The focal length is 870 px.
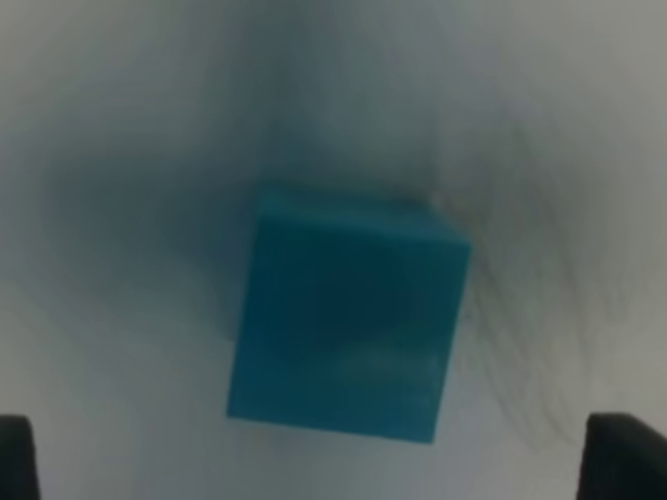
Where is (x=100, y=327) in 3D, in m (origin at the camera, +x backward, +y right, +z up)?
(-0.186, -0.050, -0.017)

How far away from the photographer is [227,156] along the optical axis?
18.1 centimetres

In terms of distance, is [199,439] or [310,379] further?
[199,439]

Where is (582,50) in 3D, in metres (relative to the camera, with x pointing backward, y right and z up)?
(-0.185, 0.052, 0.042)

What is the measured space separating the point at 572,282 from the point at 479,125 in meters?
0.040

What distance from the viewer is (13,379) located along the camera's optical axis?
0.186 m

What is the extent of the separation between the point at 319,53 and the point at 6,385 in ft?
0.320

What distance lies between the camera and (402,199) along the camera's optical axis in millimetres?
186

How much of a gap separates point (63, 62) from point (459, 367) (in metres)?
0.107

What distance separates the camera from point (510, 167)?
0.188 m

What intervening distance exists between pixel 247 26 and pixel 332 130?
0.028 m

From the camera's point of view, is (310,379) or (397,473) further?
(397,473)

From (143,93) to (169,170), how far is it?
0.017 metres

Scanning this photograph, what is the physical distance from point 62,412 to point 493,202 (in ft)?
0.341

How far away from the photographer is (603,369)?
198 mm

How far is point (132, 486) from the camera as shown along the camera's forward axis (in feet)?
0.632

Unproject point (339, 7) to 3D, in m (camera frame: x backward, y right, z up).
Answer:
(-0.178, 0.001, 0.050)

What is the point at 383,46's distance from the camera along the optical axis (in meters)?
0.180

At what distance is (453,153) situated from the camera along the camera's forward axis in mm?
186

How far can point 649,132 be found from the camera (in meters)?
0.189
